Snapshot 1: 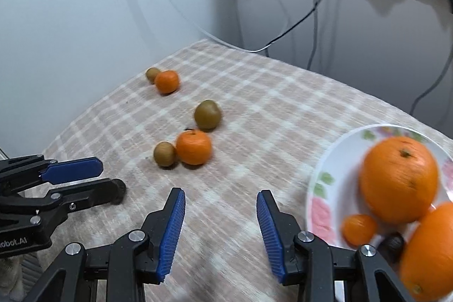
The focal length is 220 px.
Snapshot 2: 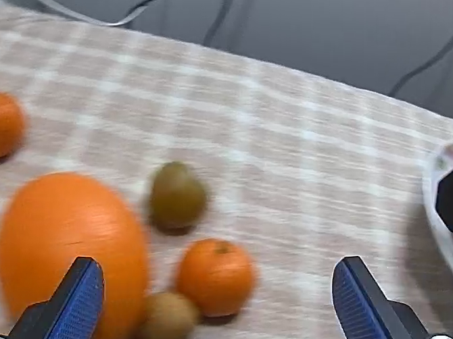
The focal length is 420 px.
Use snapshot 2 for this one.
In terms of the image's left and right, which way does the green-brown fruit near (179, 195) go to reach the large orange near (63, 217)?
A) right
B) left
B
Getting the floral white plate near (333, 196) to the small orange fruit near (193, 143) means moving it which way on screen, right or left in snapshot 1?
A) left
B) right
A
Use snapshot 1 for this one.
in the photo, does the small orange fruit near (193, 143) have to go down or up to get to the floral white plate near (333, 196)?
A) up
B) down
B
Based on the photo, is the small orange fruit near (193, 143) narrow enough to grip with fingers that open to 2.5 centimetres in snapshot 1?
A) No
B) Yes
A
